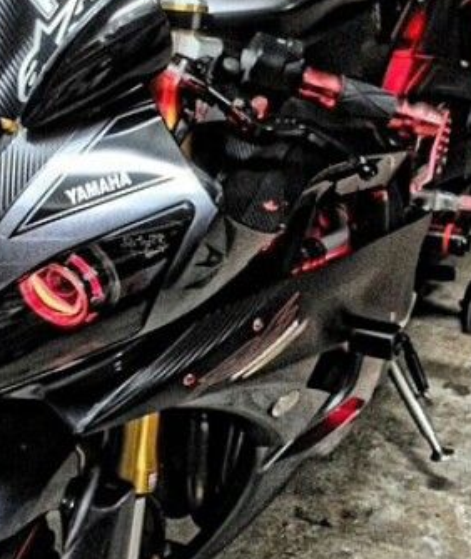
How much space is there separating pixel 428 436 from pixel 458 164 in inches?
19.0

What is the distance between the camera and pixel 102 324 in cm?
126

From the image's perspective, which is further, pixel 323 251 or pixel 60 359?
pixel 323 251

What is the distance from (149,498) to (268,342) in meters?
0.24

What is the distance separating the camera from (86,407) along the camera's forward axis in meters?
1.34

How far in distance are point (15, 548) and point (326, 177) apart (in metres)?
0.60

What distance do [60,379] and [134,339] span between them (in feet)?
0.29

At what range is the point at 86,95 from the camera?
4.11 ft

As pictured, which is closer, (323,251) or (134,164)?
(134,164)

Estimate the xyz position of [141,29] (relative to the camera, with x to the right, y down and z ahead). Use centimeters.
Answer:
(-9, -25, 126)

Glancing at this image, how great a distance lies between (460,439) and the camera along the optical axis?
7.80ft

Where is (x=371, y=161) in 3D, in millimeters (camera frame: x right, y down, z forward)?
(180, -157, 1715)

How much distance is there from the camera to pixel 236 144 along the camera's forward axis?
1.48 metres

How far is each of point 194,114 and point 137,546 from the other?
0.51 meters

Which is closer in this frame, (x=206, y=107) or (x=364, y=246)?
(x=206, y=107)

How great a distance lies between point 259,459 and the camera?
167 cm

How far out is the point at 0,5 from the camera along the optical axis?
1.28 metres

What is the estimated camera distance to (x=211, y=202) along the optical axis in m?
1.24

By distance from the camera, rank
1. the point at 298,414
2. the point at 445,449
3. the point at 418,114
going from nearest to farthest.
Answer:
the point at 418,114 → the point at 298,414 → the point at 445,449

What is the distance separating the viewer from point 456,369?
258 centimetres

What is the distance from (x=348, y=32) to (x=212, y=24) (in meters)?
0.42

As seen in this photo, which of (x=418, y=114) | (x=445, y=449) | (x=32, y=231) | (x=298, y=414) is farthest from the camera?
(x=445, y=449)

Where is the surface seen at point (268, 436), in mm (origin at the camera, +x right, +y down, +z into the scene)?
(42, 205, 1671)
